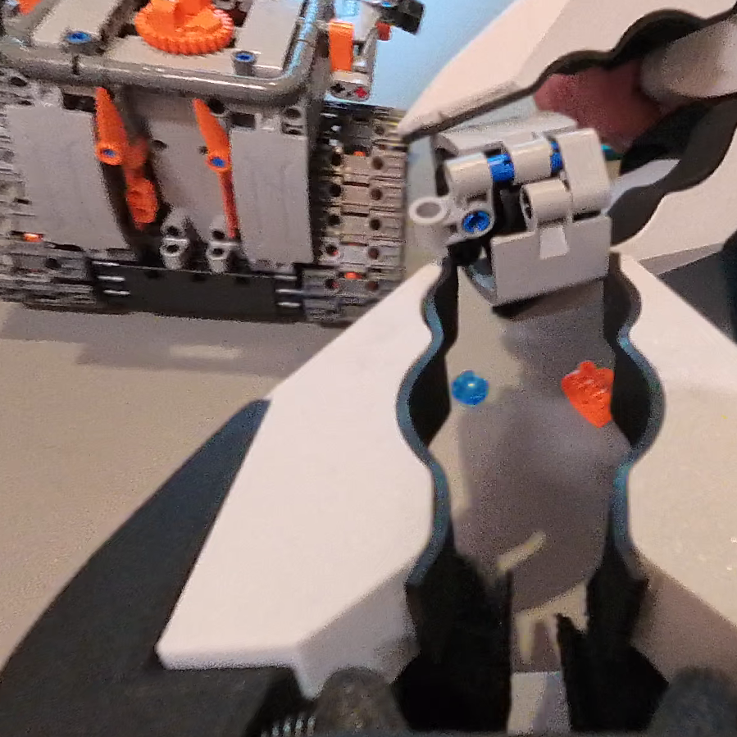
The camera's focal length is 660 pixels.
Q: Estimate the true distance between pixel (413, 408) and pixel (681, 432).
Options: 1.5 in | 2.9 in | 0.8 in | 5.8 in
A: 1.5 in
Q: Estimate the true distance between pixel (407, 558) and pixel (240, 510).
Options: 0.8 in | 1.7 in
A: 0.8 in
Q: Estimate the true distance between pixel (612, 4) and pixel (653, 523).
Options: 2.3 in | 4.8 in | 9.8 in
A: 4.8 in
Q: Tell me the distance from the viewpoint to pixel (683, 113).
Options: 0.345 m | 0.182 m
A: 0.182 m
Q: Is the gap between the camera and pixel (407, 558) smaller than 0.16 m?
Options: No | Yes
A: Yes
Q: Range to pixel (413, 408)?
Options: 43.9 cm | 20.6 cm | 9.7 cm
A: 9.7 cm
